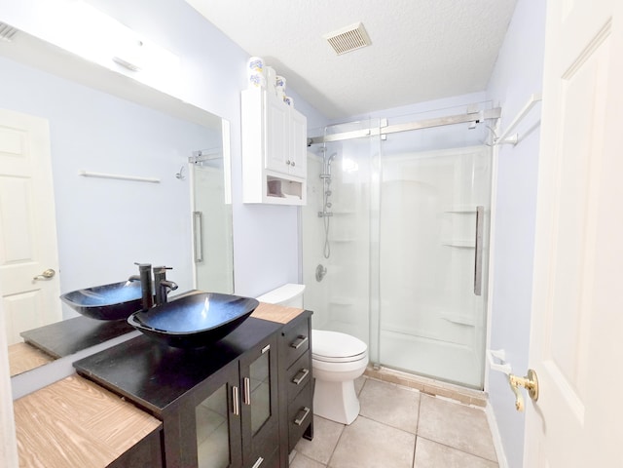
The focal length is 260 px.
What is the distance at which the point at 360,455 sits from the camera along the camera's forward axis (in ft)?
4.97

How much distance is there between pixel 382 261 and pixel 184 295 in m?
2.03

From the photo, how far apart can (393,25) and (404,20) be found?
0.20ft

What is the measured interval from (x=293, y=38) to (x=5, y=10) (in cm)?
128

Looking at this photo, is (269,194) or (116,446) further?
(269,194)

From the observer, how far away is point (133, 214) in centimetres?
114

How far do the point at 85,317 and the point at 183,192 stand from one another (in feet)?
2.19

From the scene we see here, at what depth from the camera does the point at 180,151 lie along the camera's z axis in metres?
1.33

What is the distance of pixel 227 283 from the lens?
166 cm

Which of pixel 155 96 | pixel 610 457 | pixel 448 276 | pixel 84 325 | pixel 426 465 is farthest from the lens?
pixel 448 276

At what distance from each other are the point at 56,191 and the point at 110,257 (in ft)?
0.99

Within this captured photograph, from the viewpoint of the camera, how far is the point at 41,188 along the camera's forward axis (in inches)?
34.9

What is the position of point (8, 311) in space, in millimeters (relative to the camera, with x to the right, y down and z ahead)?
(-946, 241, 814)

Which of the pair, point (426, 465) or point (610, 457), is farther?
point (426, 465)

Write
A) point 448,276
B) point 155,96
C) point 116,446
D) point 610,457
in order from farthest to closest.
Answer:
point 448,276 → point 155,96 → point 116,446 → point 610,457

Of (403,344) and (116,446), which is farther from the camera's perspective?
(403,344)

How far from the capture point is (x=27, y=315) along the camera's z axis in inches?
34.2

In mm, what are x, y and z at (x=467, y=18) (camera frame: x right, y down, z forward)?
(880, -1214, 1470)

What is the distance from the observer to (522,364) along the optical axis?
1.16 m

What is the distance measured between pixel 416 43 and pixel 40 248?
2.19m

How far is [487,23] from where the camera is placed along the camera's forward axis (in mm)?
1515

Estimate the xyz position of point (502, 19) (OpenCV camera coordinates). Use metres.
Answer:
(1.09, -1.22, 1.49)

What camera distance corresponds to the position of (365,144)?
244 centimetres
